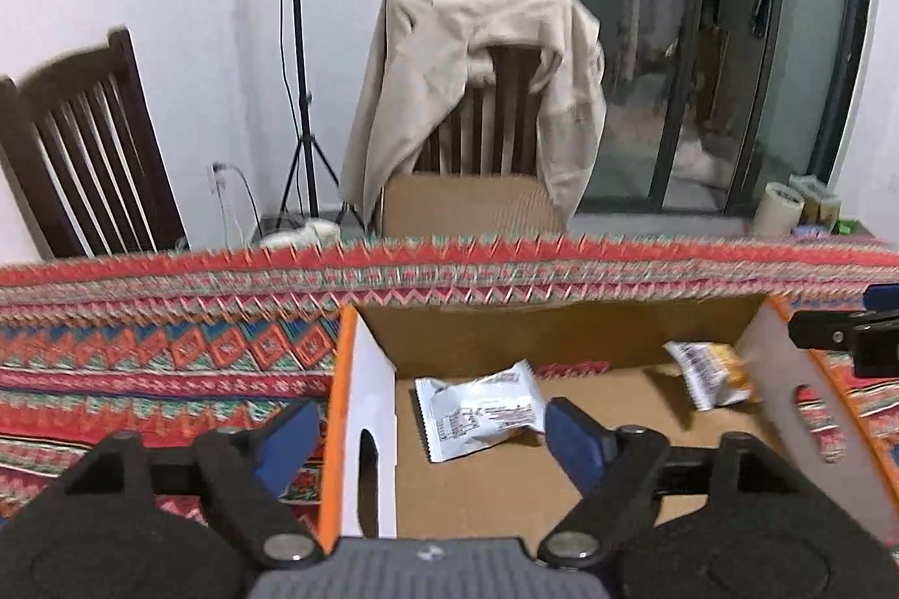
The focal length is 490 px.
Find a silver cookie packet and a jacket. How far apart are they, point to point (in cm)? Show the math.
Silver cookie packet: pixel (467, 417), depth ≈ 30.1 cm
Jacket: pixel (434, 34), depth ≈ 93.6 cm
Difference across the image ≈ 62.1 cm
Depth difference = 93.6 - 30.1 = 63.5 cm
Straight-line distance = sqrt(difference across the image^2 + depth difference^2) = sqrt(62.1^2 + 63.5^2) = 88.8 cm
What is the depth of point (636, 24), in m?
1.960
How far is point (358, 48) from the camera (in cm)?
148.3
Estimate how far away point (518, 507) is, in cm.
26.4
